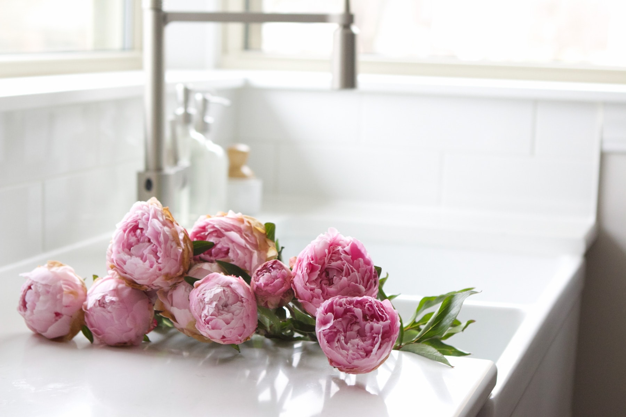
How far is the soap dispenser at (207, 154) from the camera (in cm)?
222.5
